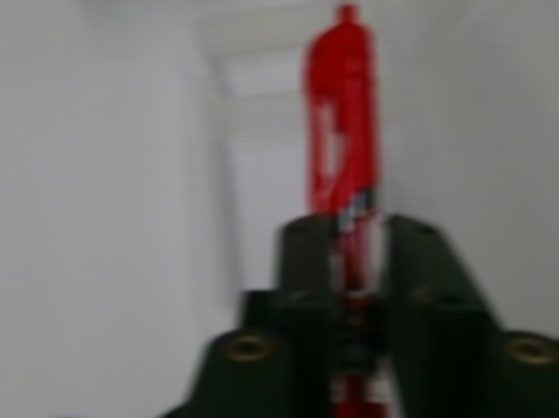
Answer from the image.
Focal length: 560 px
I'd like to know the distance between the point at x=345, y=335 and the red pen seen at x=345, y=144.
Roughly 38 mm.
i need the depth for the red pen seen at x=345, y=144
Roughly 107 mm.
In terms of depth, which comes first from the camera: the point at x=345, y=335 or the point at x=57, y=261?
The point at x=345, y=335.
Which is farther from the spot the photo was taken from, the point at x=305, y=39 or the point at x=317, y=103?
The point at x=305, y=39.
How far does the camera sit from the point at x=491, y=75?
Roughly 192 mm.
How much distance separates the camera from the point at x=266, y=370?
Roughly 64 mm.
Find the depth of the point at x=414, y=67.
Roughly 220 mm.
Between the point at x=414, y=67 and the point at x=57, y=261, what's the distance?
Roughly 152 mm.
